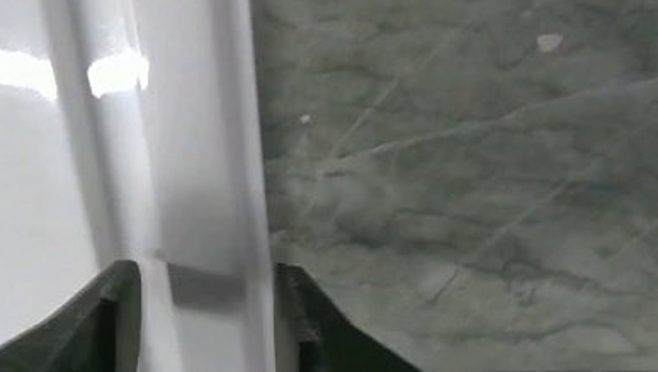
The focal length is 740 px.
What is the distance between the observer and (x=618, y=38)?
14.4cm

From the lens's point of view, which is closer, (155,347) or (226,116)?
(226,116)

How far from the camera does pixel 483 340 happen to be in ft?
0.586

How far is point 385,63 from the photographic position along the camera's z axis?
145 millimetres

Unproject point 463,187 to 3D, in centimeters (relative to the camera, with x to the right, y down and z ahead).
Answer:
(2.7, 0.0, 15.9)

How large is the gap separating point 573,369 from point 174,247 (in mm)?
101

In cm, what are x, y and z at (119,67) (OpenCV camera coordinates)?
(-4.1, -2.3, 13.9)

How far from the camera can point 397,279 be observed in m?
0.170

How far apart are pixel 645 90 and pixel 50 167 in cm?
12.0

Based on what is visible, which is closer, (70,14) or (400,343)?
(70,14)

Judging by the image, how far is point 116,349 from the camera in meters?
0.131

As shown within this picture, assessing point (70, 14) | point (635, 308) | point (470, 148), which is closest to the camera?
point (70, 14)

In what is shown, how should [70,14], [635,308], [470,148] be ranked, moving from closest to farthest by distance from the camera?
1. [70,14]
2. [470,148]
3. [635,308]

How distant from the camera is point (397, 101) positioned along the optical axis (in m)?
0.149

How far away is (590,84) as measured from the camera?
0.148 m

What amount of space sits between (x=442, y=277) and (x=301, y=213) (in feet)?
0.117

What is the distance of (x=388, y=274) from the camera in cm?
16.9

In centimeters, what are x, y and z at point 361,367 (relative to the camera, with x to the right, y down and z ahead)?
(0.4, 2.2, 9.1)

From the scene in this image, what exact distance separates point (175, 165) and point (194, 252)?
0.069 ft

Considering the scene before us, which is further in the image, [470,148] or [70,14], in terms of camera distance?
[470,148]

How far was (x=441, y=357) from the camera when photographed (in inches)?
7.14

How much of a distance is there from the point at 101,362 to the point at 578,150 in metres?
0.101

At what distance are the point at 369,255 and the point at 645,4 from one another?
0.239 feet
